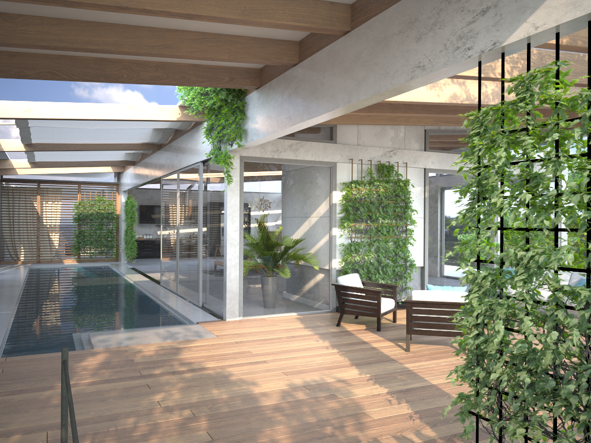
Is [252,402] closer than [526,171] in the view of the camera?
No

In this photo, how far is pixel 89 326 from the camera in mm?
8108

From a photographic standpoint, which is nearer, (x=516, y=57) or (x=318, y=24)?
(x=318, y=24)

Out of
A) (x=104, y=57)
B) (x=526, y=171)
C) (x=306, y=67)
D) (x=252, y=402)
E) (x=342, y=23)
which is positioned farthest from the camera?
(x=104, y=57)

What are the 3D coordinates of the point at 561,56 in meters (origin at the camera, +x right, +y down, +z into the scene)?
(3.30, -2.05, 6.34)

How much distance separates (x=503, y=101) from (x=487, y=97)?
4.62 meters

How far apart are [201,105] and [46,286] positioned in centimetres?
772

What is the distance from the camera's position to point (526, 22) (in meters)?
3.08

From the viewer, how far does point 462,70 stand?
377 cm

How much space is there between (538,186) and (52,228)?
787 inches

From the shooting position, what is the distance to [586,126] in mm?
2783

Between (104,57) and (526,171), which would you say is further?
(104,57)

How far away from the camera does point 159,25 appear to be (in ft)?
16.9

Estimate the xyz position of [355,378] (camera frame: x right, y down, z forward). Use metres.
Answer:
(0.61, 1.59, 5.19)

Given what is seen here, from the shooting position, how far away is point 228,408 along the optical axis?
170 inches

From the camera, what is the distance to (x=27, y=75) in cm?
574

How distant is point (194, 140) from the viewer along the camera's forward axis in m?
9.96

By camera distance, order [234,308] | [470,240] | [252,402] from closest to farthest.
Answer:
1. [470,240]
2. [252,402]
3. [234,308]

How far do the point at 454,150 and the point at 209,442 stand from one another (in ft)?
27.0

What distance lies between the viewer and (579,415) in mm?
2852

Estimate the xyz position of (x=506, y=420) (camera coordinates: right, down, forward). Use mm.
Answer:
(1374, 1299, 3333)

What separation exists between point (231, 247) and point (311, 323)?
5.74 feet

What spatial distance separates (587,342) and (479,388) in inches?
34.8
